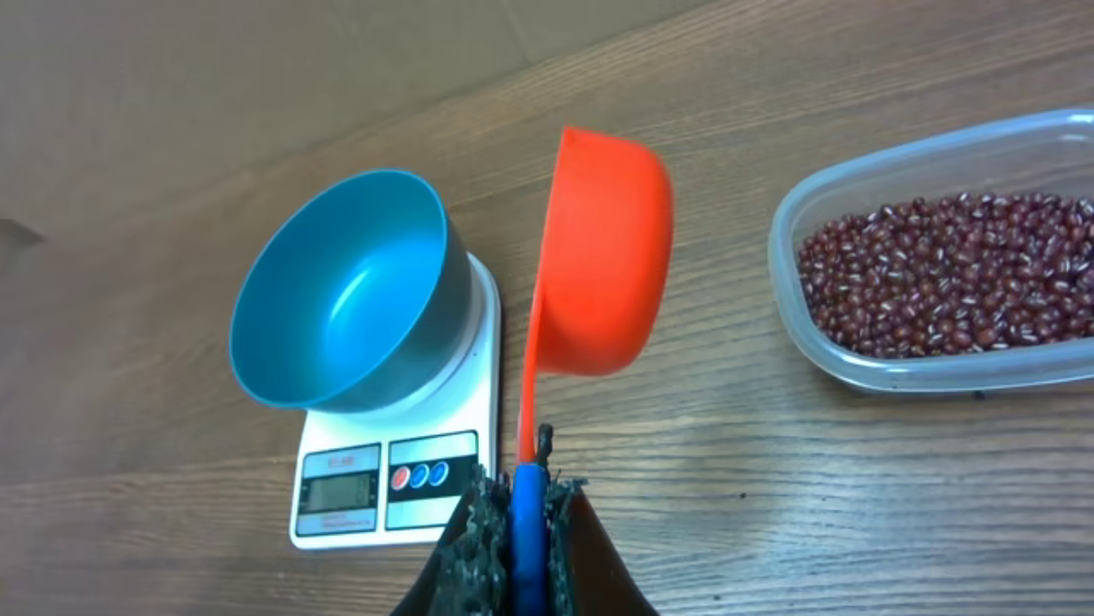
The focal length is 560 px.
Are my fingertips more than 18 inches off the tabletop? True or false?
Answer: False
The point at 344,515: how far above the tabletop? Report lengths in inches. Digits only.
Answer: 0.7
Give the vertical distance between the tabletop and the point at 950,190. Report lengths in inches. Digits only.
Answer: 1.8
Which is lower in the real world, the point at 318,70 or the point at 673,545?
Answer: point at 673,545
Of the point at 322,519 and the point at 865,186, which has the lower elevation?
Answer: point at 322,519
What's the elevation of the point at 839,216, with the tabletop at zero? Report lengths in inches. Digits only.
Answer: 1.9
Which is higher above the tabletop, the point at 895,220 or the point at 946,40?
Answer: point at 895,220
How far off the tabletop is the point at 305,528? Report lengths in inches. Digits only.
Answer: 0.6
